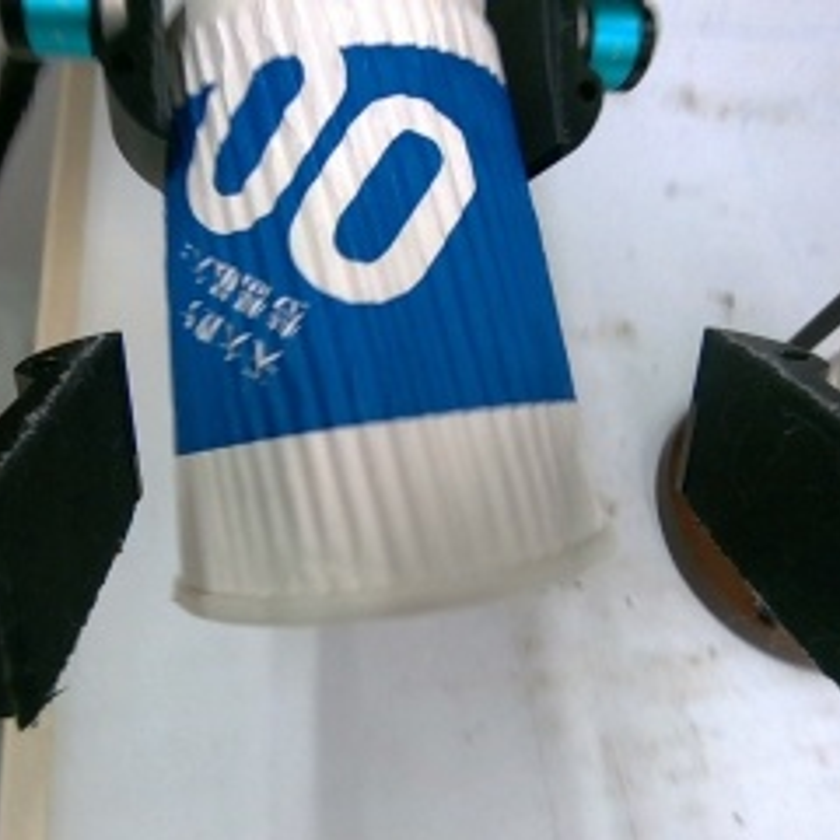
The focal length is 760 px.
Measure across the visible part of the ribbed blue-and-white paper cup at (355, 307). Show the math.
Physical span ≈ 5.5 cm
Edges: (173, 314), (551, 300)
Span in pixels = √((551 - 173)² + (314 - 300)²) = 378 px
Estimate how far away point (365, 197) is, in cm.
10.4
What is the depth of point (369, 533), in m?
0.100
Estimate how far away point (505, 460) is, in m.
0.102
